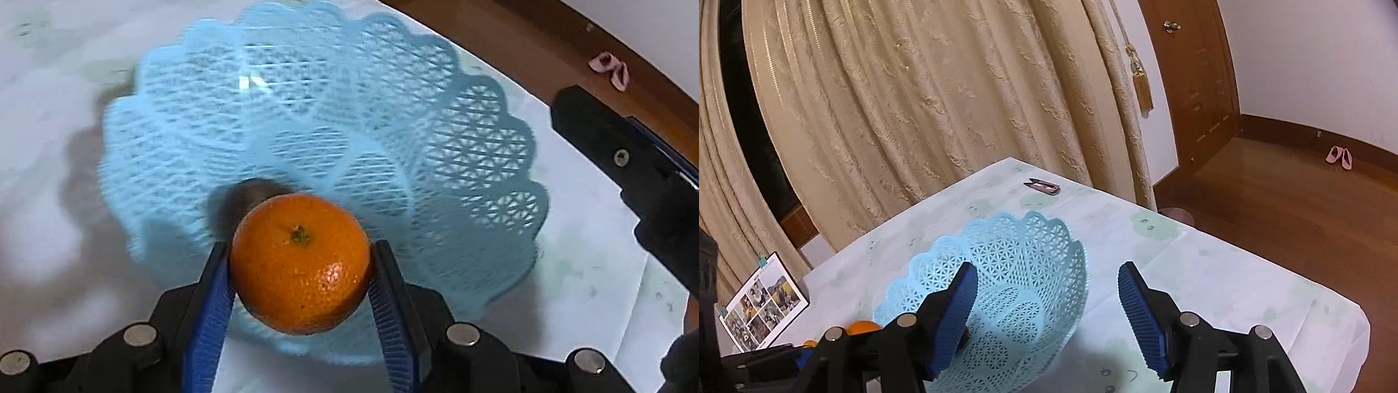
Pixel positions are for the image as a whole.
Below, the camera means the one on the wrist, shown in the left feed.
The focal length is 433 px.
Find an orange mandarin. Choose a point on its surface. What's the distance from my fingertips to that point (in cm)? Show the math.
Where the fingertips would meet: pixel (300, 255), depth ≈ 13.1 cm
Orange mandarin: pixel (300, 262), depth ≈ 10.1 cm
Forward = object depth − fingertip depth = 10.1 − 13.1 = -3.0 cm
Right of the fingertips ≈ 0.0 cm
Down from the fingertips ≈ -0.6 cm
Straight-line distance = √(forward² + right² + down²) = √((-3.0)² + 0.0² + (-0.6)²) = 3.1 cm
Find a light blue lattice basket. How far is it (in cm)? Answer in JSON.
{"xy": [376, 108], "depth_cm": 27.4}
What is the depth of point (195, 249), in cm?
18.4
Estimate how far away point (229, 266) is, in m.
0.110
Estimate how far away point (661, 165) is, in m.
0.088
